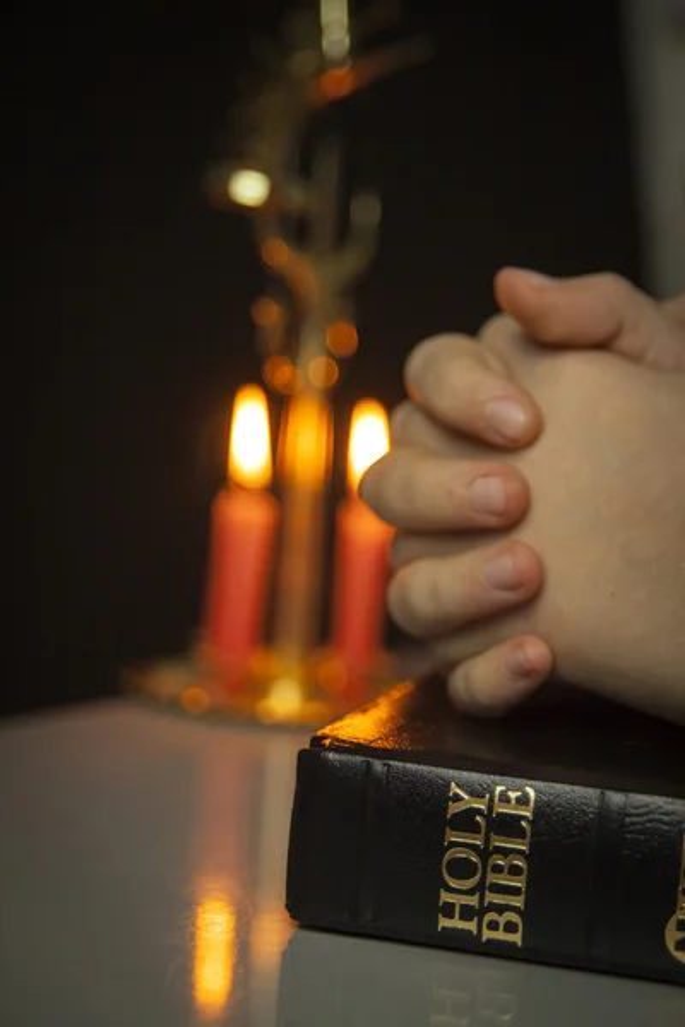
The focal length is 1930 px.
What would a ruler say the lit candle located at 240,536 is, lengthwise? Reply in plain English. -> Approximately 11.3 cm.
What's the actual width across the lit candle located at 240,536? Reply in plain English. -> About 2.4 cm.
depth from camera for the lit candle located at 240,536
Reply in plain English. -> I'd estimate 77.2 cm.
